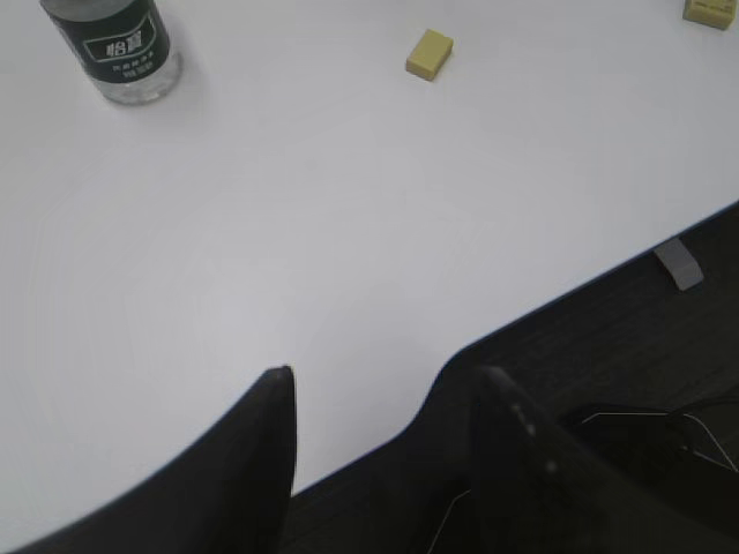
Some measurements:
approach-axis distance from the jaw tips to the bottle: 243 millimeters
the yellow eraser at x=430, y=54 lateral displacement from the fingertips: right: 36 millimeters
the bottle left or right of hand: left
hand-cam up/down offset from the tool axis to the yellow eraser at x=430, y=54: up: 66 millimeters
gripper advance to level with the yellow eraser at x=430, y=54: 309 millimeters
